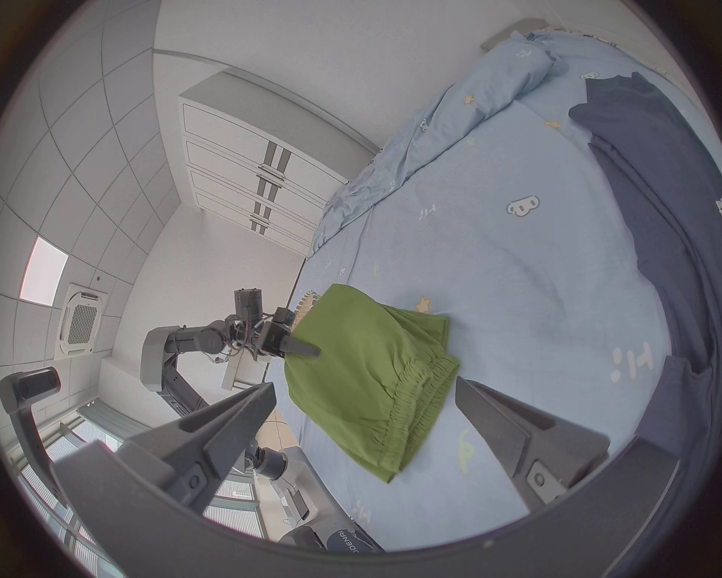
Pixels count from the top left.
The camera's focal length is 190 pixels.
The spot at pixel (248, 251) and the spot at pixel (364, 311) differ in depth, and the closer of them is the spot at pixel (364, 311).
Of the spot at pixel (193, 332) and the spot at pixel (319, 160), the lower depth value goes to the spot at pixel (193, 332).
Measured from the camera, the spot at pixel (349, 238) is 85 centimetres away.
The camera depth at the spot at pixel (338, 306) is 32 centimetres.
Measured point to point, the spot at pixel (364, 311) and the spot at pixel (188, 275) are 387 centimetres apart.
